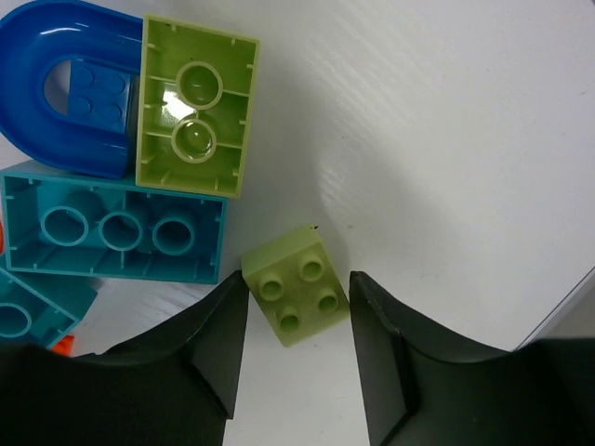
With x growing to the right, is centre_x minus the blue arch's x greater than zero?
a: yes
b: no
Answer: a
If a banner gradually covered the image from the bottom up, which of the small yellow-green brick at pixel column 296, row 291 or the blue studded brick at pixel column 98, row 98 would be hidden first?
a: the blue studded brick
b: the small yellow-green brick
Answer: b
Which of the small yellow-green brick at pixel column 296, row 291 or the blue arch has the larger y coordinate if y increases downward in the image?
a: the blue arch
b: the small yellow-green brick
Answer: b
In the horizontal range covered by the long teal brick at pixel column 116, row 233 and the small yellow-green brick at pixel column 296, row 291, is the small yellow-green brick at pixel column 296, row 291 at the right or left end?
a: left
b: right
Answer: b
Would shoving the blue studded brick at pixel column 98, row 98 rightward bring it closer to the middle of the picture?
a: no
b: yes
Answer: b
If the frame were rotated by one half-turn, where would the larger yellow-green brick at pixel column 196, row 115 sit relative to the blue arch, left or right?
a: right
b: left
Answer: b
